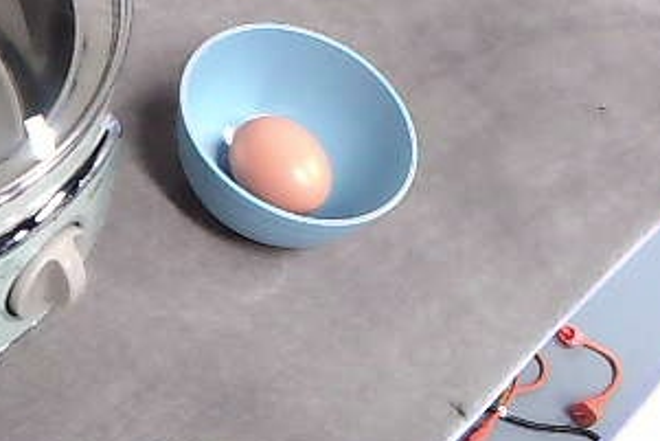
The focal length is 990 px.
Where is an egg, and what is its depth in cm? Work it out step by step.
Pixel: (281, 163)
Endpoints: (234, 138), (332, 187)
Apparent span = √((332 - 234)² + (187 - 138)²) = 110 px
True span ≈ 5.2 cm
Depth = focal length × true span / apparent span = 990 × 5.2 / 110 = 46.8 cm
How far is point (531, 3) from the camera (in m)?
0.64
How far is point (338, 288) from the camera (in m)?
0.49
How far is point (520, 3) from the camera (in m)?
0.64
